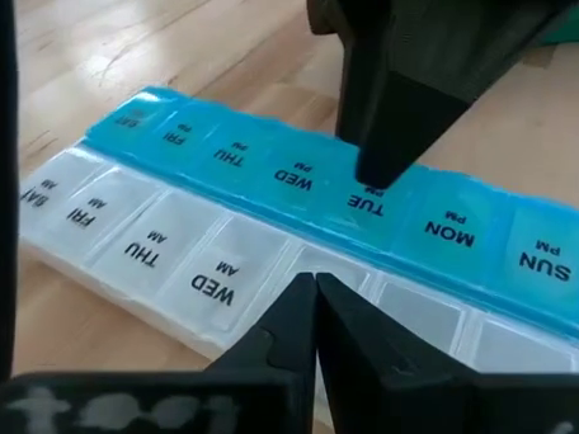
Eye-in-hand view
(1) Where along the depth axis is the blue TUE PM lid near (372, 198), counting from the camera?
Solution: 5.9 inches
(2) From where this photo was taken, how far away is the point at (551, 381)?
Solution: 1.4 inches
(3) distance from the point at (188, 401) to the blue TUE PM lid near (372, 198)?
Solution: 4.8 inches
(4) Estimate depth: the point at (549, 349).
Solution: 4.7 inches
